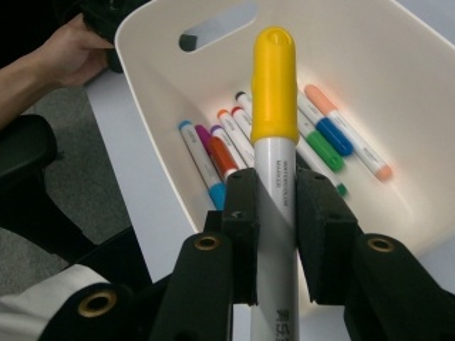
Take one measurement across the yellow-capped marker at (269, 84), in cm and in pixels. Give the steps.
Actual size ≈ 1.7 cm
Edges: (251, 85), (296, 84)
Size in the image = sqrt((296 - 251)^2 + (85 - 84)^2) = 45 px
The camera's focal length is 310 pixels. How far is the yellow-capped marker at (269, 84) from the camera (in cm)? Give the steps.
Depth = focal length * actual size / size in the image = 310 * 1.7 / 45 = 11.7 cm
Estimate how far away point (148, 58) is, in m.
0.28
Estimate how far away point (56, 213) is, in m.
0.48
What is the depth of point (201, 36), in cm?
47.0
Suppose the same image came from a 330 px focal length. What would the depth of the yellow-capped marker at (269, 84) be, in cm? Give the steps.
Depth = focal length * actual size / size in the image = 330 * 1.7 / 45 = 12.5 cm
